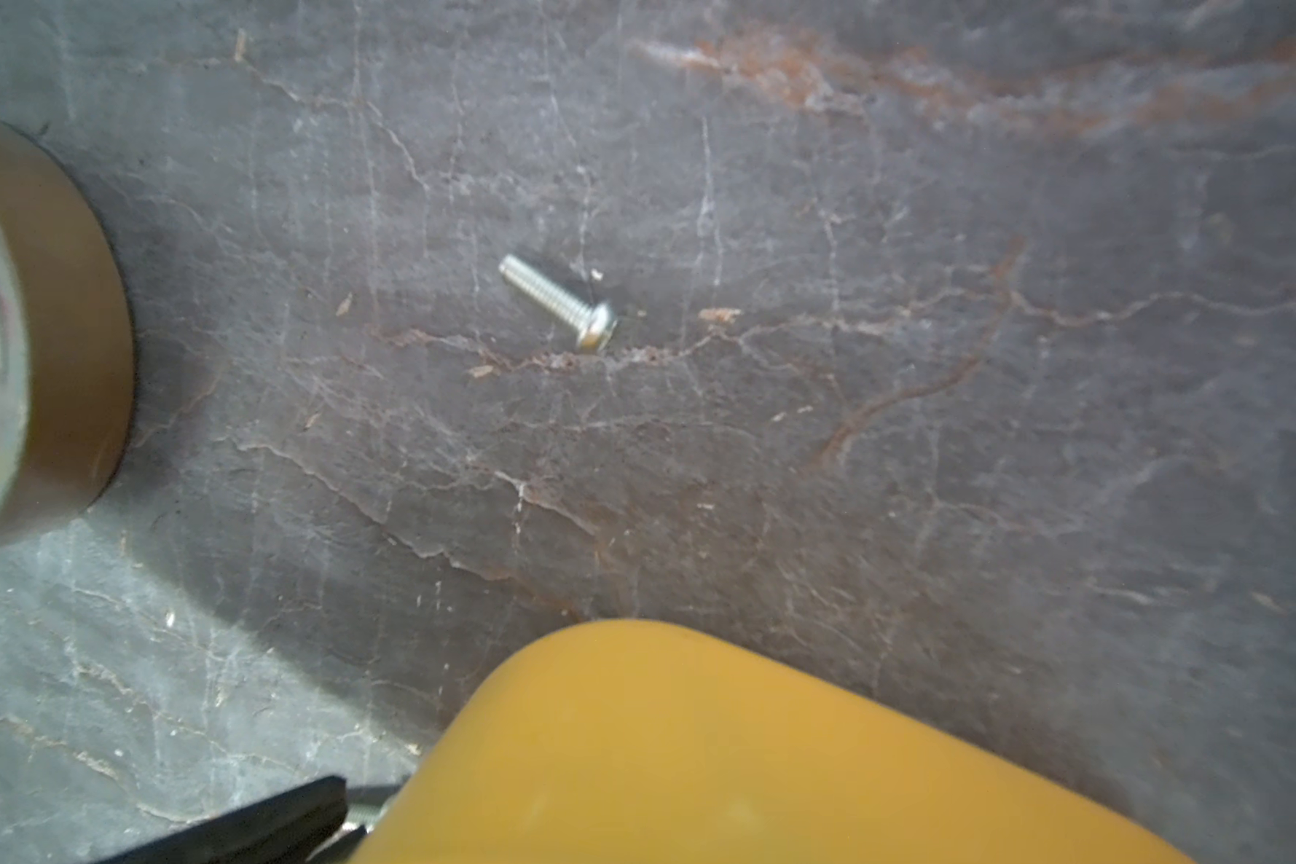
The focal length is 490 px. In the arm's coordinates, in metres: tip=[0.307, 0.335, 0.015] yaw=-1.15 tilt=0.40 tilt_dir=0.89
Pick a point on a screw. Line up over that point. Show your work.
Screw: pixel (594, 320)
Going straight down, the gripper lands at: (601, 676)
Gap right in the image ≈ -0.002 m
Gap up in the image ≈ 0.069 m
Image right, in the arm's axes = (cos(yaw), sin(yaw)) = (cos(-1.15), sin(-1.15)) = (0.408, -0.913)
Image up, in the arm's axes = (-sin(yaw), cos(yaw)) = (0.913, 0.408)
Move = gap right × image right + gap up × image up = -0.002 × (0.408, -0.913) + 0.069 × (0.913, 0.408) = (0.062, 0.030) m
Goal = tip + move = (0.307, 0.335) + (0.062, 0.030) = (0.369, 0.365) m
Distance to move = √(0.062² + 0.030²) = 0.069 m
Lined up already (within 0.02 m)? 0.069 ≥ 0.02, so no
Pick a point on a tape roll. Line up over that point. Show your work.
Tape roll: pixel (20, 223)
Going straight down, the gripper lands at: (601, 676)
Gap right in the image ≈ -0.118 m
Gap up in the image ≈ 0.087 m
Image right, in the arm's axes = (cos(yaw), sin(yaw)) = (cos(-1.15), sin(-1.15)) = (0.408, -0.913)
Image up, in the arm's axes = (-sin(yaw), cos(yaw)) = (0.913, 0.408)
Move = gap right × image right + gap up × image up = -0.118 × (0.408, -0.913) + 0.087 × (0.913, 0.408) = (0.031, 0.143) m
Goal = tip + move = (0.307, 0.335) + (0.031, 0.143) = (0.338, 0.478) m
Distance to move = √(0.031² + 0.143²) = 0.146 m
Lined up already (within 0.02 m)? 0.146 ≥ 0.02, so no
